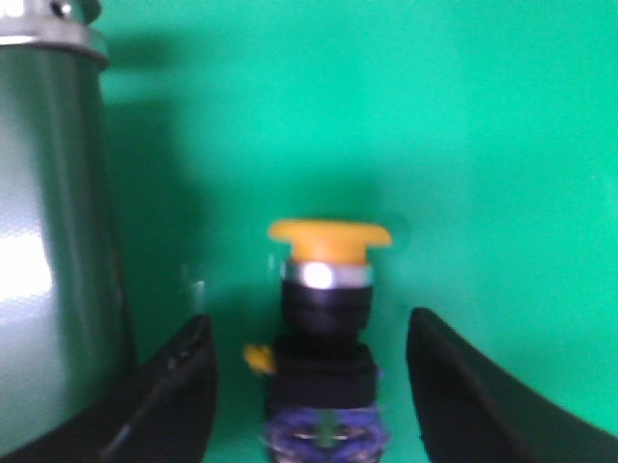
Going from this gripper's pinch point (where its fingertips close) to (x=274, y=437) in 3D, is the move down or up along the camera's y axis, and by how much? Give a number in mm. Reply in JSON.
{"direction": "down", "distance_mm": 27}

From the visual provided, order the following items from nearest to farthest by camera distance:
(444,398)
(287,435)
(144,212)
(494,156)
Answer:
(444,398) < (287,435) < (144,212) < (494,156)

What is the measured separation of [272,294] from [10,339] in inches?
2.92

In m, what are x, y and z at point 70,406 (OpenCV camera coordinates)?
(-0.050, 0.038, 0.098)

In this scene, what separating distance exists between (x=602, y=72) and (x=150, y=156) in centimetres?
16.4

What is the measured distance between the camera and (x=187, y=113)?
0.15 m

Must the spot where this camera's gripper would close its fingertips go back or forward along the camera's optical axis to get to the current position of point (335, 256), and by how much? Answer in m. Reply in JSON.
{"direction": "forward", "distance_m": 0.019}

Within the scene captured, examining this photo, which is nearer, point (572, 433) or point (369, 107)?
point (572, 433)

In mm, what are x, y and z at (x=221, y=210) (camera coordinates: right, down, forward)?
(-29, -3, 152)

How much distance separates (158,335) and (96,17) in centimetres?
9.0

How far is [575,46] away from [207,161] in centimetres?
14.1

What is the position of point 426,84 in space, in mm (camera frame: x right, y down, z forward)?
(40, -49, 168)

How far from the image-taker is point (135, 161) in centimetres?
14.9

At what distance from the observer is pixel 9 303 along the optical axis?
9.6 centimetres

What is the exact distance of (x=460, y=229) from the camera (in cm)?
16.5

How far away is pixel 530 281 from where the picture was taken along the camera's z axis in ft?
0.55

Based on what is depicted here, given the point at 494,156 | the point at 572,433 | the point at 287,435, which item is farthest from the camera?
the point at 494,156

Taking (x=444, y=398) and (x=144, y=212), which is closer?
(x=444, y=398)

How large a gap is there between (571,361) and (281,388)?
10.6 cm

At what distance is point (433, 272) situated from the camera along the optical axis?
16.2cm

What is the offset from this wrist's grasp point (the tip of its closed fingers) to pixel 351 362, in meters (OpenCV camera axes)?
(0.010, 0.007, 0.014)

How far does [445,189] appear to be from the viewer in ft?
0.54

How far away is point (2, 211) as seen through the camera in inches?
3.81

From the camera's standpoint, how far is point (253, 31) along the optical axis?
159 millimetres

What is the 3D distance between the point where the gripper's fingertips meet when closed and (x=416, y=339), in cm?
2.5

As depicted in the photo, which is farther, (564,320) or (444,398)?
(564,320)
